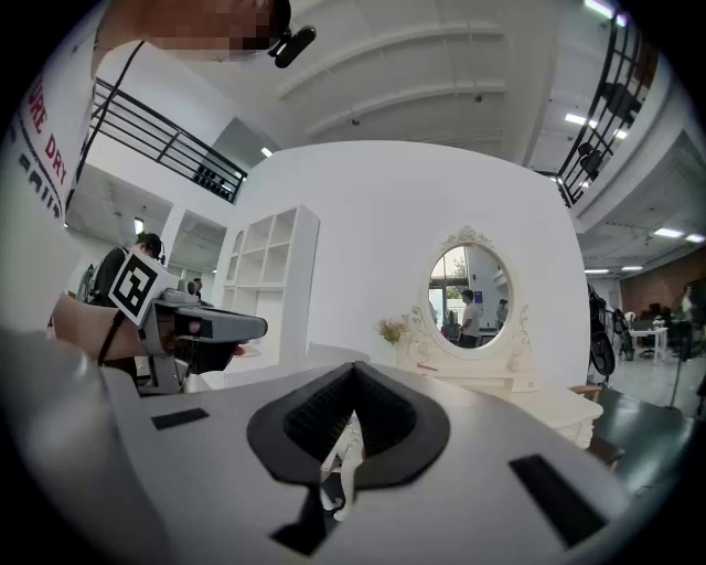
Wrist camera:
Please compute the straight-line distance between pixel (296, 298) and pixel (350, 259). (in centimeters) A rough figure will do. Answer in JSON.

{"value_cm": 47}

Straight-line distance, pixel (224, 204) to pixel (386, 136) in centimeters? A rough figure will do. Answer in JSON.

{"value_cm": 377}

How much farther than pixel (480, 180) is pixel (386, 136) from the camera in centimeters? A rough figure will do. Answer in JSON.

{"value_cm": 227}

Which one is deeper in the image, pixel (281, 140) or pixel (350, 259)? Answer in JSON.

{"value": "pixel (281, 140)"}

